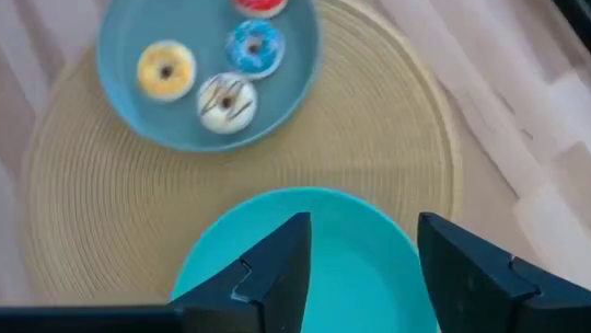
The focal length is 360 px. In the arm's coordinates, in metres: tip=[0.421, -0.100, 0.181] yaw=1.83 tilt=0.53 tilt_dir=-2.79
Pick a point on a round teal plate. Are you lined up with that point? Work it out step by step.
Round teal plate: at (370, 325)
Spot straight below the gripper: (362, 231)
Gap right in the image ≈ 0.006 m
Gap up in the image ≈ -0.074 m
Image right, in the arm's axes = (cos(yaw), sin(yaw)) = (cos(1.83), sin(1.83)) = (-0.256, 0.967)
Image up, in the arm's axes = (-sin(yaw), cos(yaw)) = (-0.967, -0.256)
Move = gap right × image right + gap up × image up = 0.006 × (-0.256, 0.967) + (-0.074) × (-0.967, -0.256) = (0.070, 0.025) m
Target = tip + move = (0.421, -0.100) + (0.070, 0.025) = (0.491, -0.075) m
Length of the move = √(0.070² + 0.025²) = 0.074 m
Lined up (within 0.02 m)? 0.074 ≥ 0.02, so no
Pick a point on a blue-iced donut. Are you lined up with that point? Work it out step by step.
Blue-iced donut: at (256, 42)
Spot straight below the gripper: (362, 231)
Gap right in the image ≈ -0.087 m
Gap up in the image ≈ 0.153 m
Image right, in the arm's axes = (cos(yaw), sin(yaw)) = (cos(1.83), sin(1.83)) = (-0.256, 0.967)
Image up, in the arm's axes = (-sin(yaw), cos(yaw)) = (-0.967, -0.256)
Move = gap right × image right + gap up × image up = -0.087 × (-0.256, 0.967) + 0.153 × (-0.967, -0.256) = (-0.126, -0.123) m
Target = tip + move = (0.421, -0.100) + (-0.126, -0.123) = (0.295, -0.223) m
Length of the move = √((-0.126)² + (-0.123)²) = 0.176 m
Lined up (within 0.02 m)? 0.176 ≥ 0.02, so no
